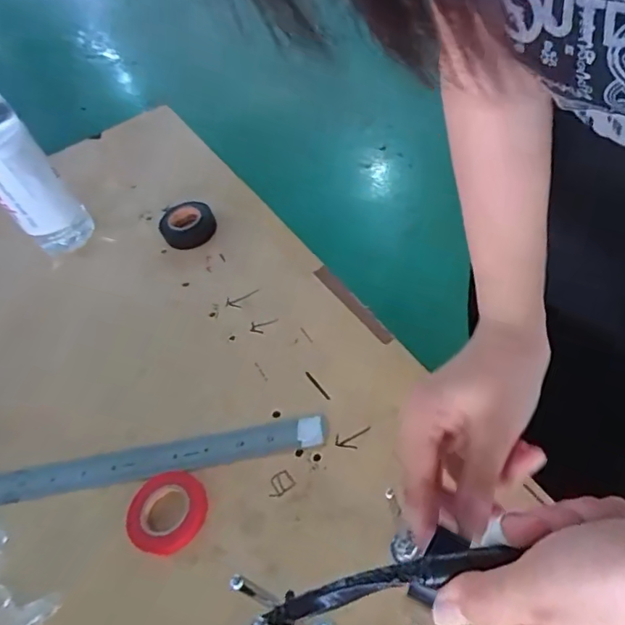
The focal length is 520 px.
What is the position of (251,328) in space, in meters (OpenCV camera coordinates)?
(-0.054, 0.013, 0.521)

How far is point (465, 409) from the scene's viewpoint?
0.291 meters

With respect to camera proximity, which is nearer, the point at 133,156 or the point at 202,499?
the point at 202,499

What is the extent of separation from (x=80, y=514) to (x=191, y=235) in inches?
11.73

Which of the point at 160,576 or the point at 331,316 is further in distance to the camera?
the point at 331,316

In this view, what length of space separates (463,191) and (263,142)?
45.9 cm

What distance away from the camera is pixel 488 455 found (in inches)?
11.17

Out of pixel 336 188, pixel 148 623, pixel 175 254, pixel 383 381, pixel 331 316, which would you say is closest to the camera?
pixel 148 623

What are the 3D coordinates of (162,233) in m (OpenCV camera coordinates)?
(-0.165, -0.093, 0.621)

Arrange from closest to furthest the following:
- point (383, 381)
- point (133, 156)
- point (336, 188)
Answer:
point (383, 381) < point (336, 188) < point (133, 156)

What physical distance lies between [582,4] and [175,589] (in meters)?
0.430

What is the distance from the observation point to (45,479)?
0.481 metres

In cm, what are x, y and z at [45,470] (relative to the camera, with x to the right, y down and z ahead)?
(-21.8, 12.9, 48.7)

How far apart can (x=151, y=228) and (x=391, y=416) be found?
38.7 cm

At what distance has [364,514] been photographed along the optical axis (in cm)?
40.1

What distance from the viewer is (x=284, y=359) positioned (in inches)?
19.48

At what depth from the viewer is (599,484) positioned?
49.4 centimetres

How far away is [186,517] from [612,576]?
1.059 ft

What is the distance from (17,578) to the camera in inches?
15.97

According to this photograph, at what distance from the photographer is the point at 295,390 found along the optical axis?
0.474 m

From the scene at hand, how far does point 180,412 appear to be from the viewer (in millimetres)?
495

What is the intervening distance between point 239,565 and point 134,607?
74 mm

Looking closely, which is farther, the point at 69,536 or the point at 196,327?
the point at 196,327
